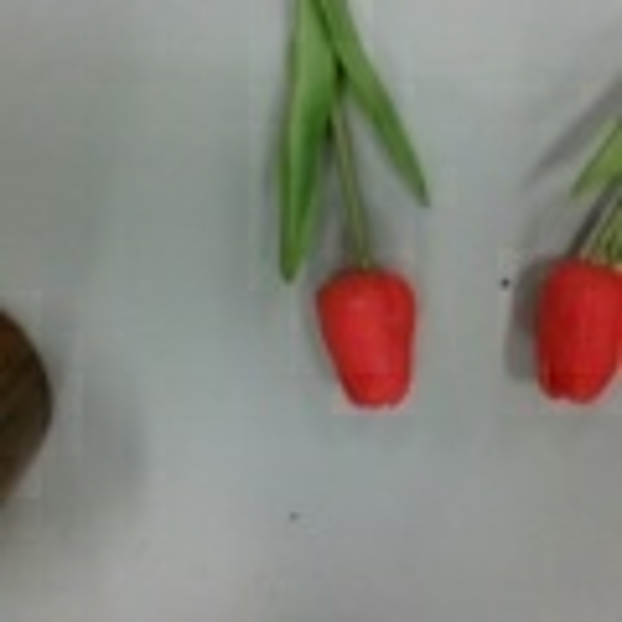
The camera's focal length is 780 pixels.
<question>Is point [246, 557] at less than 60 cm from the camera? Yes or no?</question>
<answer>yes</answer>
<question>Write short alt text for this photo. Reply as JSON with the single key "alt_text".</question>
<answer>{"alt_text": "Two red tulip-like flowers with green leaves against a pale grey surface, with a dark brown rounded object at the left edge."}</answer>
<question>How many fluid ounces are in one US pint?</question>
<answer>16 US fluid ounces</answer>
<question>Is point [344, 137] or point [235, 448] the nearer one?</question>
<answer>point [344, 137]</answer>
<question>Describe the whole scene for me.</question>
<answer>The view shows a plain, pale grey surface with a few small dark specks. Two red flowers shaped like tulips point downward in the picture, one near the middle and one cut off at the right edge, both with green stems and leaves. Part of a dark brown, rounded object shows at the left edge.</answer>
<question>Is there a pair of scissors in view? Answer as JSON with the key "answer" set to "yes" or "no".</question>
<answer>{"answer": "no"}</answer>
